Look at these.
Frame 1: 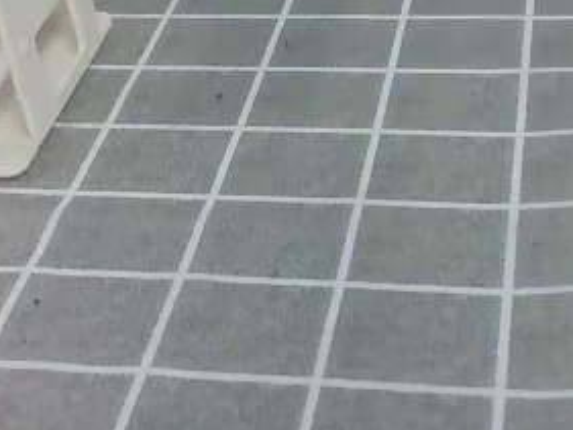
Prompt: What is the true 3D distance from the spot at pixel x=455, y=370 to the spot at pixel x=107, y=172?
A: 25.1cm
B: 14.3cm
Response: B

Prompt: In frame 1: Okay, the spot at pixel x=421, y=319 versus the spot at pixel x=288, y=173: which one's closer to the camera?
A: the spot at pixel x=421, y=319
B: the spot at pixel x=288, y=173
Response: A

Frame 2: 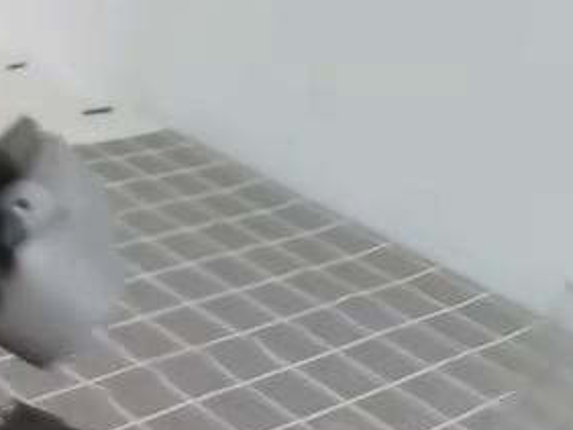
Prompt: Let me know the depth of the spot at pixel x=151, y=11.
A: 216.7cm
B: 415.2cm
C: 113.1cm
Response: C

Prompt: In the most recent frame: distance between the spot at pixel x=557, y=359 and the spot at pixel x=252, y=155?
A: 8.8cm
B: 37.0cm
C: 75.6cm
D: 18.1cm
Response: B

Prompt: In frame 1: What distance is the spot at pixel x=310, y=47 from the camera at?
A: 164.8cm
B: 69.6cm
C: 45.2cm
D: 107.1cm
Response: C

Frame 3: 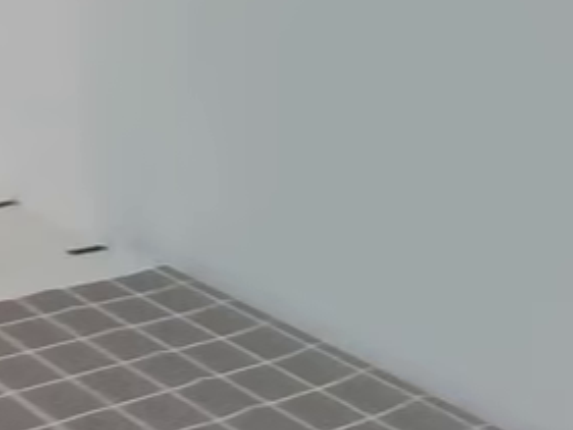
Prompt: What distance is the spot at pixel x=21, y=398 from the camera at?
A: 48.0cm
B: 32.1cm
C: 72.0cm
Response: C

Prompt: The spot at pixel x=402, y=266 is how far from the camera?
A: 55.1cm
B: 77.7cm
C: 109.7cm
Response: B

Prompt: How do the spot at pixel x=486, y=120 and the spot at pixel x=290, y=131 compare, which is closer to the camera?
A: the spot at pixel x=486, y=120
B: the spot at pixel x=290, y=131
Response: A

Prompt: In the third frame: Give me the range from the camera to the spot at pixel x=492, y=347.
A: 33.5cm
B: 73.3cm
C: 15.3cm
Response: B

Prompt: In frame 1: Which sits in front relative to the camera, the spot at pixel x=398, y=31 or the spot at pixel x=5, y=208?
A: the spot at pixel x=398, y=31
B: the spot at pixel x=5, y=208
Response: B

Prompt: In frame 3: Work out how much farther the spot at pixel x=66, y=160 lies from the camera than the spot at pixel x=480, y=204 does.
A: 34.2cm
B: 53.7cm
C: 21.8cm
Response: A

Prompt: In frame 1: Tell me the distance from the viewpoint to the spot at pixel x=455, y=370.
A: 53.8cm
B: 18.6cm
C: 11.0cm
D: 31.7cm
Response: D

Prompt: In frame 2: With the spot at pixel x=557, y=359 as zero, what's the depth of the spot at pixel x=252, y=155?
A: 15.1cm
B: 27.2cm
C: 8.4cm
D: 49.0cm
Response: B

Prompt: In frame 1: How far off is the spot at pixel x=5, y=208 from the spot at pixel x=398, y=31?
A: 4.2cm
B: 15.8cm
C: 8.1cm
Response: B

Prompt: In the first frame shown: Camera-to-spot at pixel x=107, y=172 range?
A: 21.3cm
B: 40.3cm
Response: B

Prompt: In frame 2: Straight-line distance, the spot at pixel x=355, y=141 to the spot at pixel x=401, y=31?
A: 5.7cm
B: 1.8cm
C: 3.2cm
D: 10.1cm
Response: D

